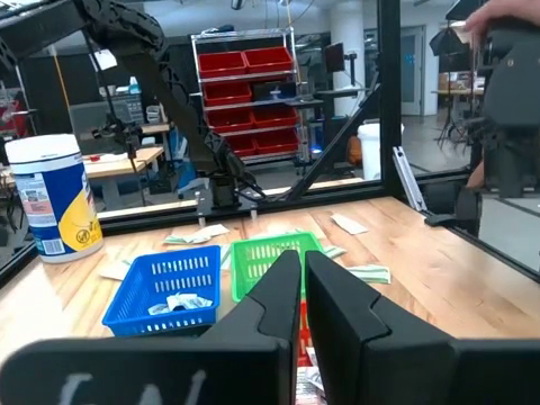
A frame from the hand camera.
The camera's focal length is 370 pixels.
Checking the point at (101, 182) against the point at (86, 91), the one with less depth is the point at (101, 182).
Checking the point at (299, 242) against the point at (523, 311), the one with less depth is the point at (523, 311).
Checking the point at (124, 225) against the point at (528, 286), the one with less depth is the point at (528, 286).
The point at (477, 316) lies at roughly 15.1 inches from the camera.
